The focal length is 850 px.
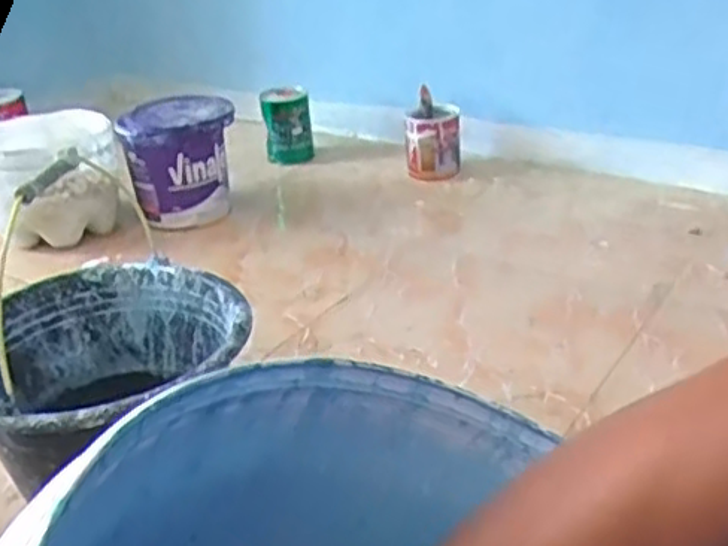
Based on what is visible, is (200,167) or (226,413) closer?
(226,413)

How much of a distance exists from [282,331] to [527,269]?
1.204 ft

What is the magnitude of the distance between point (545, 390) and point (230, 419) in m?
0.744

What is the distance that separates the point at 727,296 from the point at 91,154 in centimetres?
103.0

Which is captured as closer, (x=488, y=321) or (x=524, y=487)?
(x=524, y=487)

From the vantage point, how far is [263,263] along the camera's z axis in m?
1.384

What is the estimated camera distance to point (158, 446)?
0.285 meters

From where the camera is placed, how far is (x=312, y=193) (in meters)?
1.686

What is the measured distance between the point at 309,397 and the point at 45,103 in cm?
217.8

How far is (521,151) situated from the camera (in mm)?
1655

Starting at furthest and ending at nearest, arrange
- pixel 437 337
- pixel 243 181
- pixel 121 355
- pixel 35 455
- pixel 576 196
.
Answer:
pixel 243 181 → pixel 576 196 → pixel 437 337 → pixel 121 355 → pixel 35 455

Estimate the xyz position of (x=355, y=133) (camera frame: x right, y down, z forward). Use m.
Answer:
(-0.018, -0.314, 1.918)

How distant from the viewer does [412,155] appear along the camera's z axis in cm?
161.9

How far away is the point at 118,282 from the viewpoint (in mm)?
981

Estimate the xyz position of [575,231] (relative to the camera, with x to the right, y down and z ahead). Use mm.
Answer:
(311, -60, 1249)

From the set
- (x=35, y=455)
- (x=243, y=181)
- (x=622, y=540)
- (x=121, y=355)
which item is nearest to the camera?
(x=622, y=540)

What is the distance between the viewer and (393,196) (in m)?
1.596

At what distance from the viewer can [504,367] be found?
41.78 inches

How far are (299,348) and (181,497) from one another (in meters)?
0.814

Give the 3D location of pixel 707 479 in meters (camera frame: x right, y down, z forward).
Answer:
(0.109, 0.066, 0.269)

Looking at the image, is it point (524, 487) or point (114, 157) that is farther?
point (114, 157)

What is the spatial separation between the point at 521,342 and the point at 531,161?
636 mm

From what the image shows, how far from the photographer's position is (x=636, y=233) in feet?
4.149
